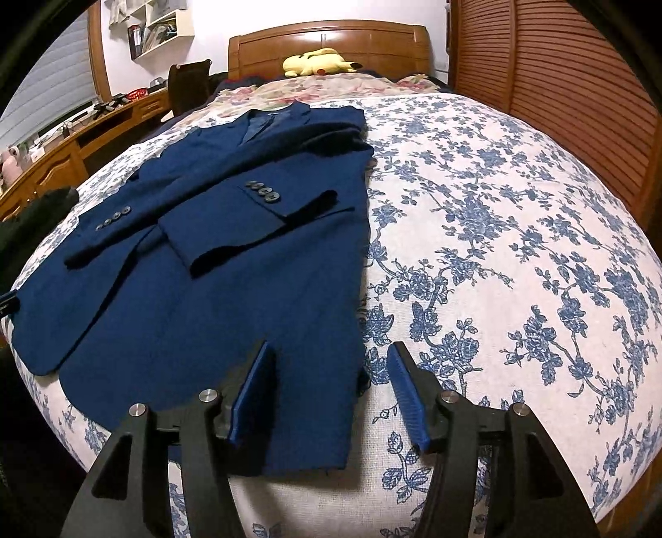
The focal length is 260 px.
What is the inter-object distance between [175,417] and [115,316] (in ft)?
0.396

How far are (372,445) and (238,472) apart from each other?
56 mm

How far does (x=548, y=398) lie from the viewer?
91mm

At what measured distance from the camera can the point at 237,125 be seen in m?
0.456

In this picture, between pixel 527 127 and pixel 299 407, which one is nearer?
pixel 299 407

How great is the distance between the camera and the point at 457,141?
0.355 m

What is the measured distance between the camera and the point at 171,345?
11.6 centimetres

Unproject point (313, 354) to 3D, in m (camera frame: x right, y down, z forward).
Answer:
(-0.009, 0.031, 0.112)

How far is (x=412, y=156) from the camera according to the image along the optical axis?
308 millimetres

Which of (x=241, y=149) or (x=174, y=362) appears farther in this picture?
(x=241, y=149)

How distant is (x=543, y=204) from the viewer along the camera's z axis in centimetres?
21.7

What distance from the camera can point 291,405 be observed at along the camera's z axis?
0.312 feet

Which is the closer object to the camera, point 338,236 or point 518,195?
point 338,236

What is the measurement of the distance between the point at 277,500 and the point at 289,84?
63.98 inches

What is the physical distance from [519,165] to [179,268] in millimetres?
437

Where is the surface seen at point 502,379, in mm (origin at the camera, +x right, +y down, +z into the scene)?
(82, 47, 103)

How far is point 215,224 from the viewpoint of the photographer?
0.175 meters

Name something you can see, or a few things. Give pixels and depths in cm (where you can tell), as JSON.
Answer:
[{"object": "blue-and-white floral bedspread", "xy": [517, 231], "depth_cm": 18.7}, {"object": "slatted wardrobe", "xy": [570, 91]}]
